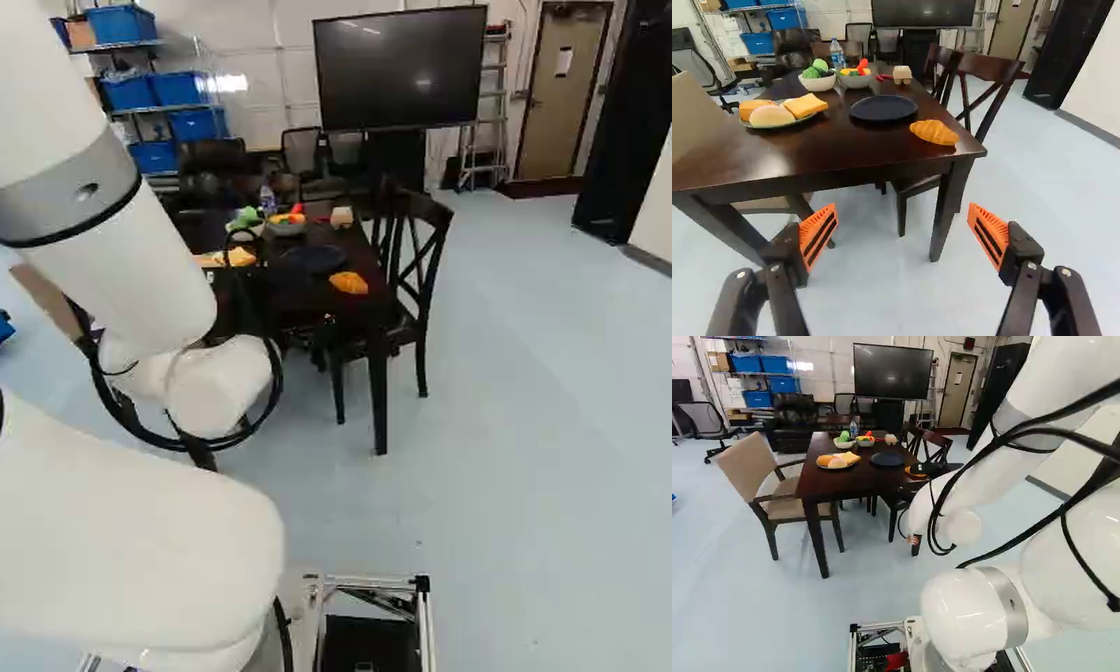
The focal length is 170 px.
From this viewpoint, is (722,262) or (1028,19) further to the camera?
(1028,19)

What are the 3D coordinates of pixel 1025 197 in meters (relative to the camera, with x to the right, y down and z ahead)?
(0.933, 0.169, 1.249)

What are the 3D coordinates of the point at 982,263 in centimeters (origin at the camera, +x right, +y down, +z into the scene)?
(42.5, 47.5, 88.5)

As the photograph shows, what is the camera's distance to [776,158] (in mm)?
402

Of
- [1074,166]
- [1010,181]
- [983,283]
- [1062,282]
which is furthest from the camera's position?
[1074,166]

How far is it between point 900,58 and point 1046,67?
251.3 cm

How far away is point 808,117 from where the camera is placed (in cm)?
55.1

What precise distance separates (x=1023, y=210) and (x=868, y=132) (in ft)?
3.972

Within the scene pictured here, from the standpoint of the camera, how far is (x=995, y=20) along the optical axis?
12.205 ft

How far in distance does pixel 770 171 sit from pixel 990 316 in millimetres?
1002

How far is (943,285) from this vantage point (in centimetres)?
80.6

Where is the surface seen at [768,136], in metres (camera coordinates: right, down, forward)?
(-0.390, -0.110, 0.481)

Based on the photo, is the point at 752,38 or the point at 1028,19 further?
the point at 1028,19

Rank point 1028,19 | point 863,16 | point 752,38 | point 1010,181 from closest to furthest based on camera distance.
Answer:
point 1010,181 < point 752,38 < point 863,16 < point 1028,19

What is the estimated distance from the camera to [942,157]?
408mm

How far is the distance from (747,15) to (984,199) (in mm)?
5121

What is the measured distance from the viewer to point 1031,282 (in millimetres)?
95

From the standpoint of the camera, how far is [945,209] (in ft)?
1.917

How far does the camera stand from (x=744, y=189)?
355 millimetres

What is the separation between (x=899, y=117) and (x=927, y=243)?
0.737 meters

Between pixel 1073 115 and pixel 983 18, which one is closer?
pixel 1073 115

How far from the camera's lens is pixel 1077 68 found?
7.361ft

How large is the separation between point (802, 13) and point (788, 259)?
4.264 meters
